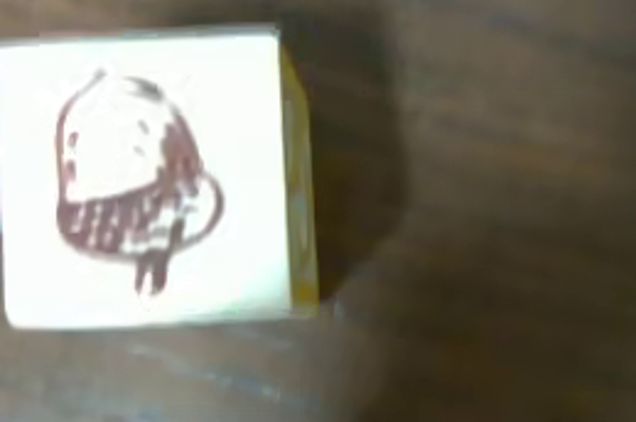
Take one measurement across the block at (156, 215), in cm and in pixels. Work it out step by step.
Real size ≈ 3.0 cm
Opposite edges: (146, 34), (162, 324)
Apparent size = √((162 - 146)² + (324 - 34)²) = 290 px
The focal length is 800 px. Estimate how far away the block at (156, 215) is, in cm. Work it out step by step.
Depth = focal length × real size / apparent size = 800 × 3.0 / 290 = 8.3 cm
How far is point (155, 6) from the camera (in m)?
0.114
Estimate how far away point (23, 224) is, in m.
0.082
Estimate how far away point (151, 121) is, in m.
0.083
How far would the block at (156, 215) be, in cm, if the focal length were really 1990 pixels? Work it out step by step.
Depth = focal length × real size / apparent size = 1990 × 3.0 / 290 = 20.6 cm
